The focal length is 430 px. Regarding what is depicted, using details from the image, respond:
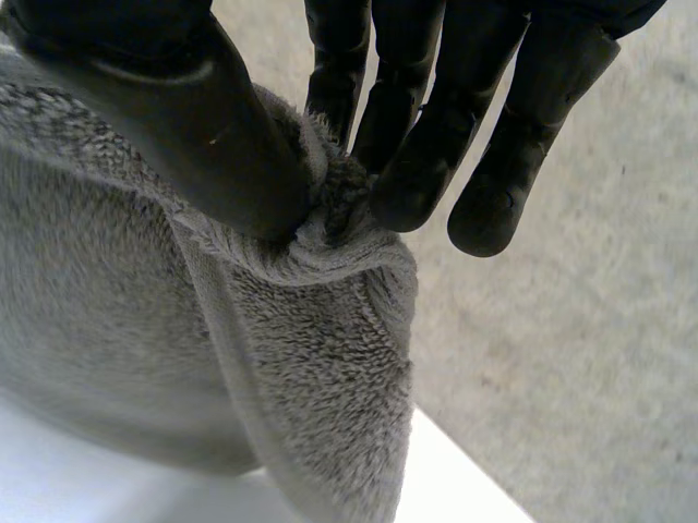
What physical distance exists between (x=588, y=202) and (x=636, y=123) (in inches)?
4.38

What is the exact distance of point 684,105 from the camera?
524 mm

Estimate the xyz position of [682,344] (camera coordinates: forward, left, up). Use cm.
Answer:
(54.4, -43.1, -11.1)

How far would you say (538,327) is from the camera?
0.60m

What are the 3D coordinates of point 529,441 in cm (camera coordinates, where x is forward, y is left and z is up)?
(62.0, -26.8, -26.8)

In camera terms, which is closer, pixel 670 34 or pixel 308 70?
pixel 670 34

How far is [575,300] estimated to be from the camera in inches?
23.00

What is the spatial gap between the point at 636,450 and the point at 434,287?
0.34m

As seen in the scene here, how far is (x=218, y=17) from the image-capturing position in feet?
2.47

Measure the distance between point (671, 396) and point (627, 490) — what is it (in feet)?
0.48

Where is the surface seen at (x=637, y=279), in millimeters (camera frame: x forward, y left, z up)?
(556, -381, -28)

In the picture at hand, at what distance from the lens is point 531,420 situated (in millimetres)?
617

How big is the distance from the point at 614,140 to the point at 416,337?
38.5 cm

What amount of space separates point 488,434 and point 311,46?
0.67 meters

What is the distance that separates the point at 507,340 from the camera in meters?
0.62

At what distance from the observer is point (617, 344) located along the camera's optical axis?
57.0 centimetres

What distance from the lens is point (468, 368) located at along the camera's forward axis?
0.64 meters

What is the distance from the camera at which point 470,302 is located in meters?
0.64

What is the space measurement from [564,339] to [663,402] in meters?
0.14
